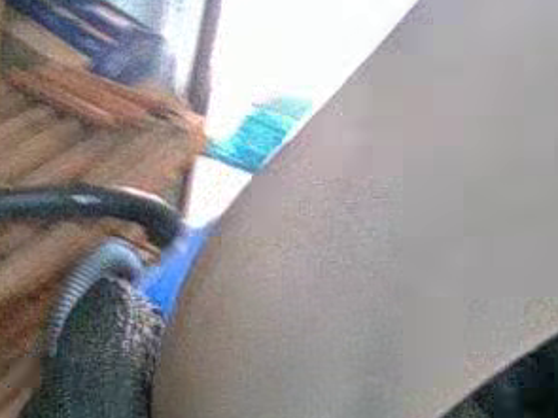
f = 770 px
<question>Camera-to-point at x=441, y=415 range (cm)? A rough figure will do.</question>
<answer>6</answer>
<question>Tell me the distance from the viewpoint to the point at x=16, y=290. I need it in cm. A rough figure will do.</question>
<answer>67</answer>
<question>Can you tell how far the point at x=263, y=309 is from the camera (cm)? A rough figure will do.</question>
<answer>6</answer>
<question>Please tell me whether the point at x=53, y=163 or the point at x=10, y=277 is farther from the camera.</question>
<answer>point at x=53, y=163</answer>
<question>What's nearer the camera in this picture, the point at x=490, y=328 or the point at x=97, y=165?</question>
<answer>point at x=490, y=328</answer>
